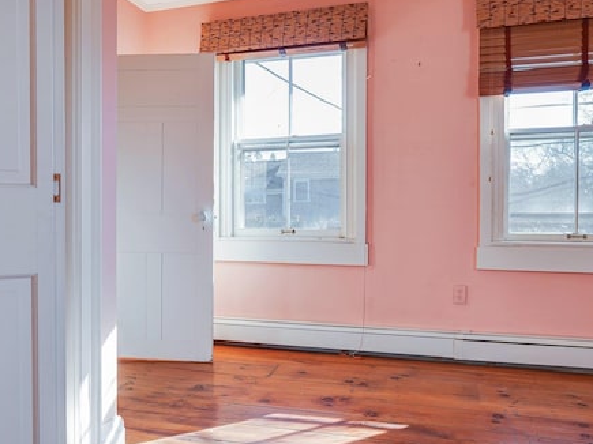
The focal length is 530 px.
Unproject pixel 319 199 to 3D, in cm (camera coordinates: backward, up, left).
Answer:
(-361, 15, -15)

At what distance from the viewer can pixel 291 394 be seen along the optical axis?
106 inches

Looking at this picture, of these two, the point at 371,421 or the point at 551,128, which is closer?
the point at 371,421

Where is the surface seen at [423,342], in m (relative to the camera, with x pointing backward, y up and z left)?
(-3.39, -0.76, -0.79)

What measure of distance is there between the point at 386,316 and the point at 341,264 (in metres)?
0.44

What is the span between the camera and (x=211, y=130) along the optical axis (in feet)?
10.6

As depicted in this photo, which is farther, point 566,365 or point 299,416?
point 566,365

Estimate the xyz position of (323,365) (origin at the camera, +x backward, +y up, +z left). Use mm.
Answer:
(-3230, -878, -162)

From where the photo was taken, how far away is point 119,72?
3250 millimetres

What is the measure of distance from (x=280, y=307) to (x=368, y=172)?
1085mm

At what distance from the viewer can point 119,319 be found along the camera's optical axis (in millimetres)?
3270

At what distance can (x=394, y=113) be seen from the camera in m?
3.46

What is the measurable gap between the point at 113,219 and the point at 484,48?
8.20ft

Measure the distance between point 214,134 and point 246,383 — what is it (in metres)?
1.66

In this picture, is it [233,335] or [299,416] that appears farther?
[233,335]

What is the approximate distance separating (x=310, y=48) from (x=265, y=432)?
96.3 inches

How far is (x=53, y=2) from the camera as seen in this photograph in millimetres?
1413

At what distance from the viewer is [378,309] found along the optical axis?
3493 millimetres

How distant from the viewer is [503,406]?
258 centimetres

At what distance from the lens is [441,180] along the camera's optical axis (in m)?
3.40

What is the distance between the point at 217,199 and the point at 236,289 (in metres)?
0.65
